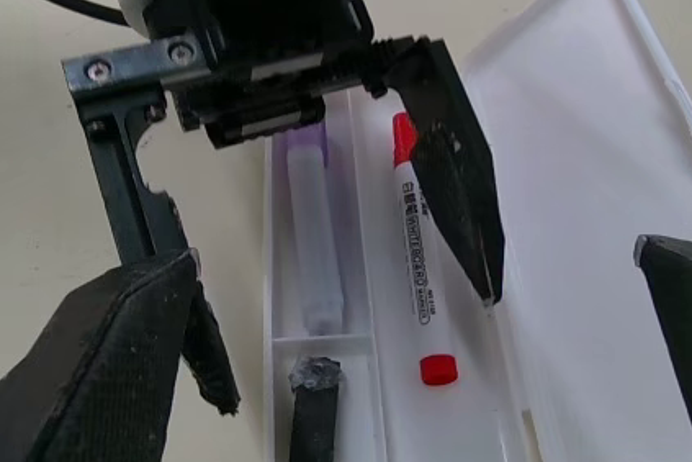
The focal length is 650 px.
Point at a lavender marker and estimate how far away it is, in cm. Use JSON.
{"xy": [313, 233], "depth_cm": 25.5}
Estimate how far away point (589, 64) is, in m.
0.222
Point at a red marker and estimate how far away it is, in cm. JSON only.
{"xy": [413, 248], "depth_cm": 26.7}
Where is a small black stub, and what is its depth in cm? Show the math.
Position in the image: (313, 428)
Endpoints: (292, 420), (336, 420)
Span in pixels = 336 - 292 = 44 px
Physical span ≈ 1.5 cm
Distance from the camera = focal length * physical span / span in pixels = 650 * 1.5 / 44 = 22.2 cm
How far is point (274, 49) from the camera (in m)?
0.150
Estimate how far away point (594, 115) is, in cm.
21.4
